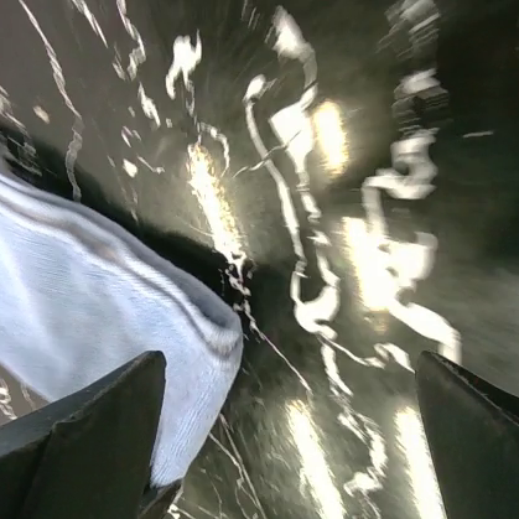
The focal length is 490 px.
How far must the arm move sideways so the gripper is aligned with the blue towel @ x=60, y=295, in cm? 11.4 centimetres to the left
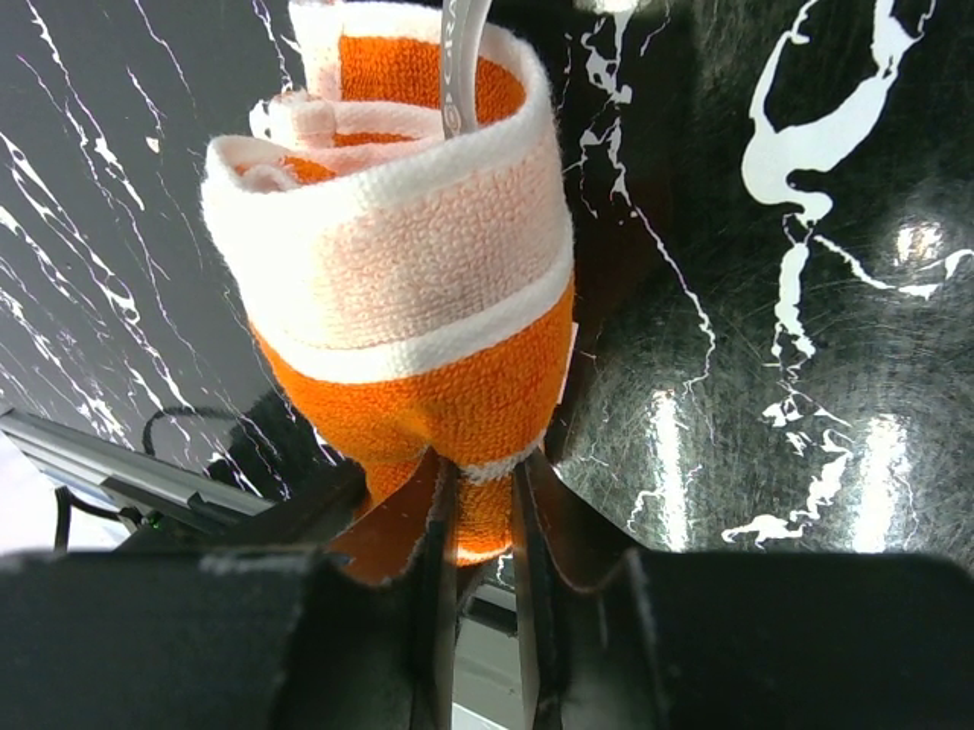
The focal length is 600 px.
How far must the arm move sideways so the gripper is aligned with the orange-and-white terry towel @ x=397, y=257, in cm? 1.3 centimetres to the left
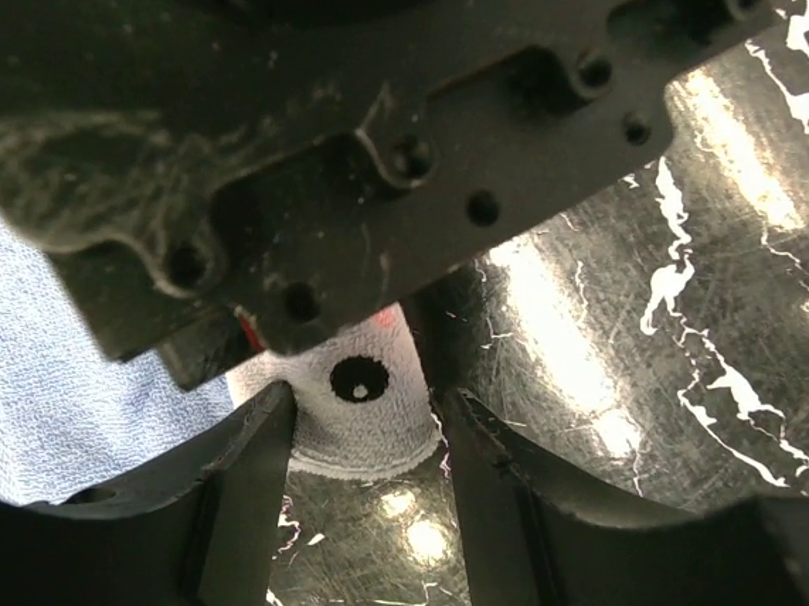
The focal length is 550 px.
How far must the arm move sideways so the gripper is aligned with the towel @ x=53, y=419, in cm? 9.4 centimetres to the left
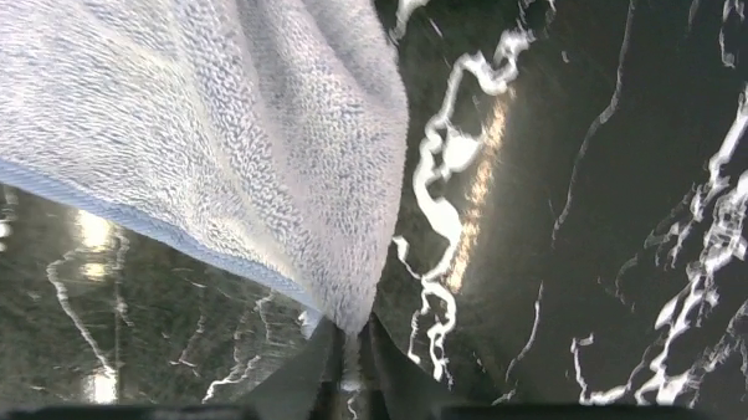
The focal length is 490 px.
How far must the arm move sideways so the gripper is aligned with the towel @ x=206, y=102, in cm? 4.0 centimetres to the left
